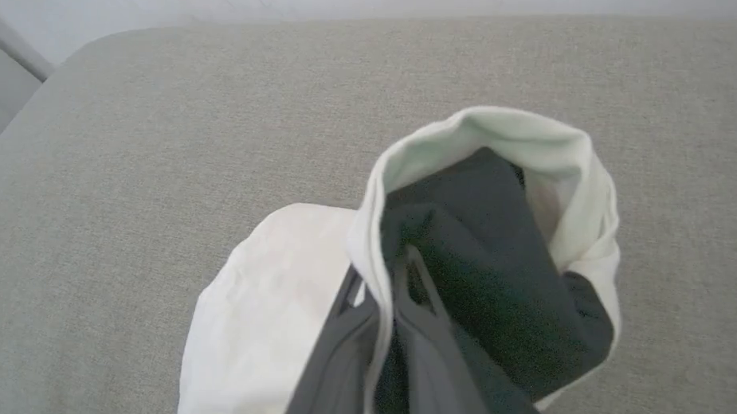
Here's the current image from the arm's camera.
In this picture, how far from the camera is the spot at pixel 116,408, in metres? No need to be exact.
Approx. 0.29 metres.
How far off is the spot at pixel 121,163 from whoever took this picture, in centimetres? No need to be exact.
Approx. 40 centimetres.
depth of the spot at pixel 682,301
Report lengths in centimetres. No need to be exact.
Approx. 21 centimetres.
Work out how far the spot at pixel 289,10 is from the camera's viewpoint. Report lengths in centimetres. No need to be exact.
Approx. 63 centimetres.
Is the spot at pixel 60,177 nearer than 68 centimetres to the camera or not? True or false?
True.
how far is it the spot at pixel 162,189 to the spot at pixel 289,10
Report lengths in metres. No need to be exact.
Approx. 0.41 metres.
